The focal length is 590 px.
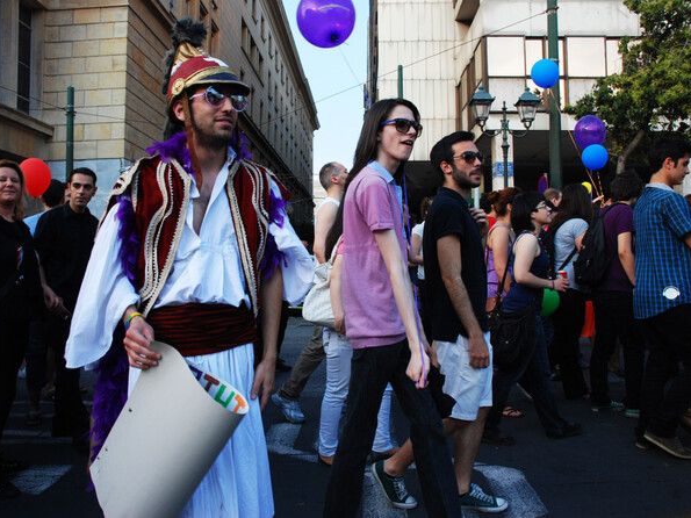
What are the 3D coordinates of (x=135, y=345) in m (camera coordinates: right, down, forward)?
(-0.61, 0.25, 1.70)

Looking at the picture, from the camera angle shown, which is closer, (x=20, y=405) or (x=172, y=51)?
(x=172, y=51)

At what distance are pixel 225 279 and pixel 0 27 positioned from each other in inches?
676

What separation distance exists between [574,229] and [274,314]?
173 inches

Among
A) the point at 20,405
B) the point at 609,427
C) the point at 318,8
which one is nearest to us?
the point at 609,427

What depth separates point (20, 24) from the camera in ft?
54.3

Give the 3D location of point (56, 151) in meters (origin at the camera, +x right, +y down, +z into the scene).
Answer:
(-8.49, -3.15, 17.23)

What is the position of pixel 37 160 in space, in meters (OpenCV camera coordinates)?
(-4.60, -1.47, 8.77)

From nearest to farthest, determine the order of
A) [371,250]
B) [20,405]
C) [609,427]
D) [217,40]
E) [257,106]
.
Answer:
[371,250] → [609,427] → [20,405] → [217,40] → [257,106]

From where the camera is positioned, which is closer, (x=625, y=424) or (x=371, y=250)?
(x=371, y=250)

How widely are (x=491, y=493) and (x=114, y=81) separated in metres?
17.0

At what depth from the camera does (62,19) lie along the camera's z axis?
56.8 ft

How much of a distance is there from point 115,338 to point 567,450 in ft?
11.3

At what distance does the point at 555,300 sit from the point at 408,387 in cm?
271

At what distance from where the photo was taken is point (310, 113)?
75.1 m

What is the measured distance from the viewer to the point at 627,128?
13632mm

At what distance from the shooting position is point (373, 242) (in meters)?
2.57

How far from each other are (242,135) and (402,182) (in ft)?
3.01

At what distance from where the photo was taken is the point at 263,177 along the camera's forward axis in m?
2.19

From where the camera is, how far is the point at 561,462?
13.0ft

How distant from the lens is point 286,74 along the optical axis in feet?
173

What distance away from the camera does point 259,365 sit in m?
2.11

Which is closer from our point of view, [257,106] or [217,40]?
[217,40]
